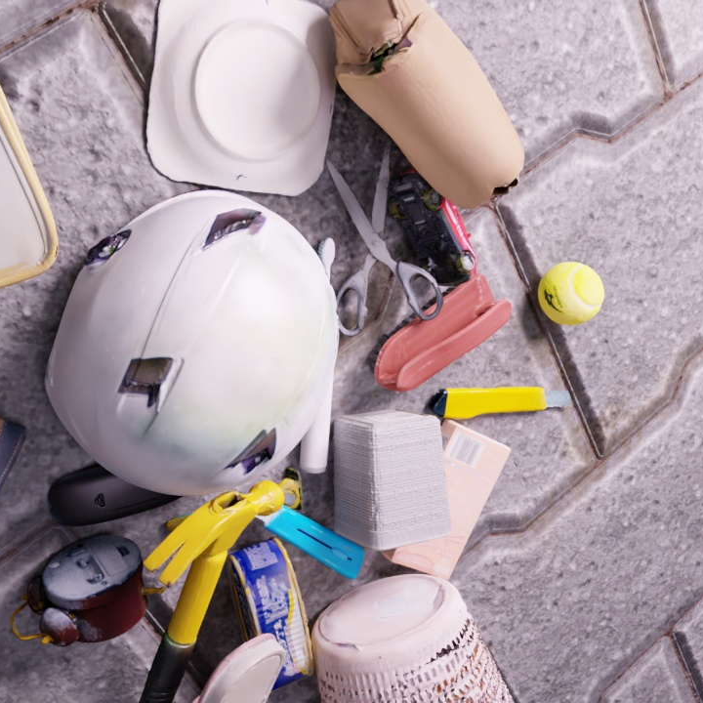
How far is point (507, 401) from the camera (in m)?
0.942
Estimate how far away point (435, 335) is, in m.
0.826
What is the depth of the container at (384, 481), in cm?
85.2
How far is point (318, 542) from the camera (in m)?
0.851
